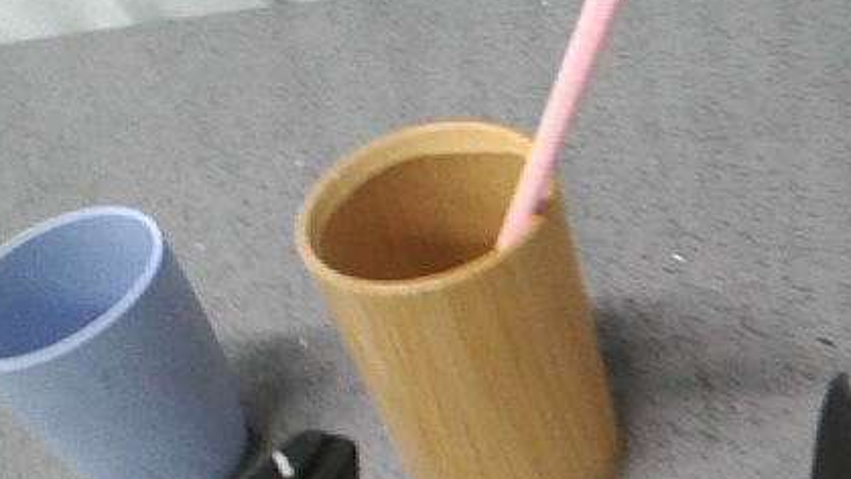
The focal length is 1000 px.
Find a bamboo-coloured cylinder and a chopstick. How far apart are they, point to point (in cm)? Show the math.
Bamboo-coloured cylinder: pixel (468, 337), depth ≈ 28.8 cm
Chopstick: pixel (561, 110), depth ≈ 25.8 cm
Offset in the image plane ≈ 6.8 cm
Depth offset = 28.8 - 25.8 = 3.0 cm
Distance = sqrt(offset in the image plane^2 + depth offset^2) = sqrt(6.8^2 + 3.0^2) = 7.4 cm
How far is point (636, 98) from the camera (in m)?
0.557
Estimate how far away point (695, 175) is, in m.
0.496
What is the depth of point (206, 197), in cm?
57.1
